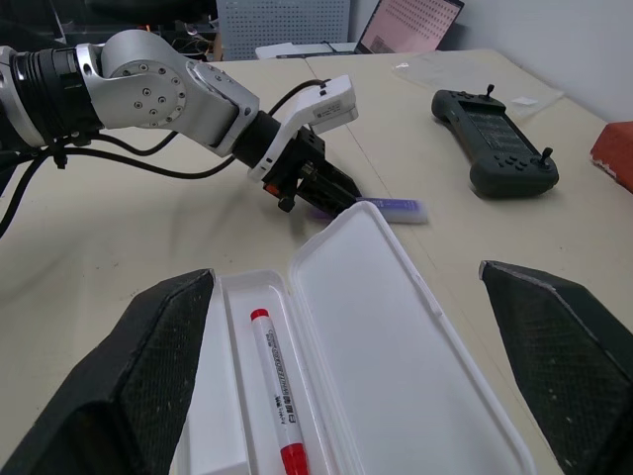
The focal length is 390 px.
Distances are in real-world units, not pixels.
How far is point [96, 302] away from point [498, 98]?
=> Somewhere around 25.0 inches.
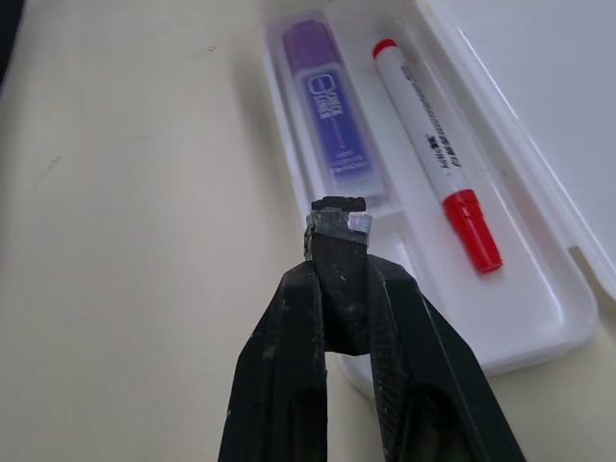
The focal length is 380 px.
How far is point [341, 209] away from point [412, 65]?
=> Somewhere around 5.3 inches.
